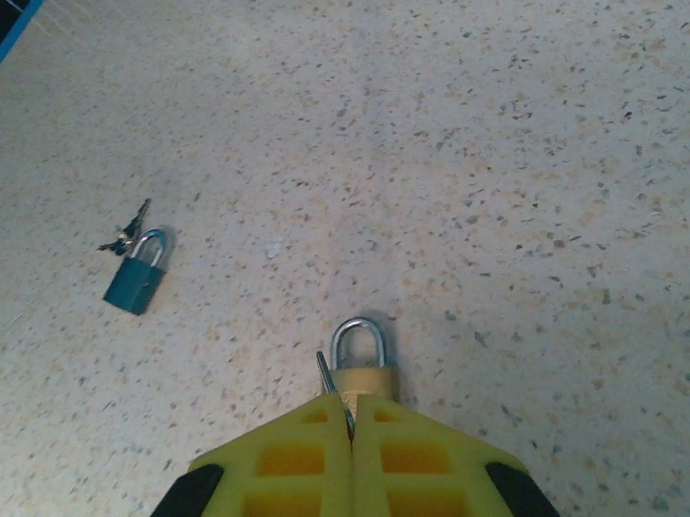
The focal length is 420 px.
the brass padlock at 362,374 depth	5.3 inches
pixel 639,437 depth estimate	4.2 inches
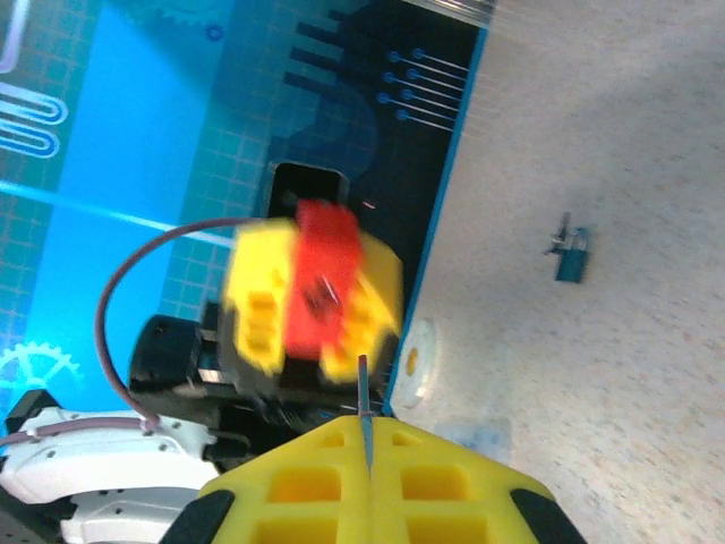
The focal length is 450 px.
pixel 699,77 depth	10.2 inches
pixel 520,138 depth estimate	19.0 inches
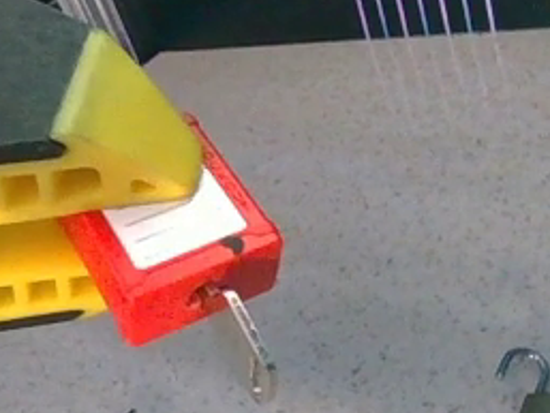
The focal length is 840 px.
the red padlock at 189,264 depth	7.0 inches
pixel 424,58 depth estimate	26.7 inches
